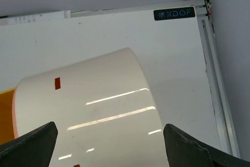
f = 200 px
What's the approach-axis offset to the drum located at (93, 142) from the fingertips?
approx. 2.5 cm
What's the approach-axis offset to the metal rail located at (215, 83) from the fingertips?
approx. 28.0 cm
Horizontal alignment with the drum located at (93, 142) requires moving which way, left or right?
left
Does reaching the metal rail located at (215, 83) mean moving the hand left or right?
right
